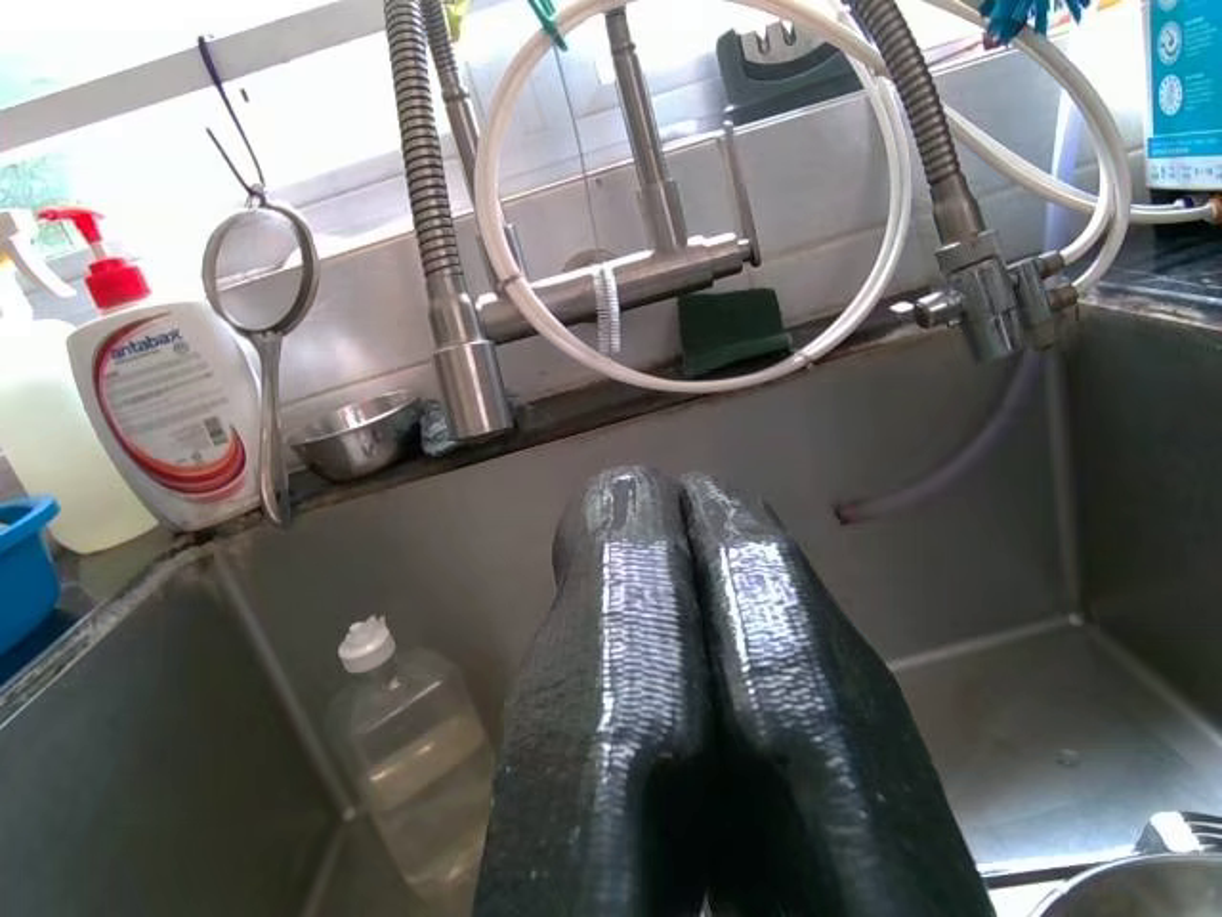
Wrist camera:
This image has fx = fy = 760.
### Suppose the picture is shown in a mirror. Does the bottle at (405, 721) then appear on the right?
Yes

### Is a small rightward camera yaw a good way to centre the bowl at (363, 438)?
No

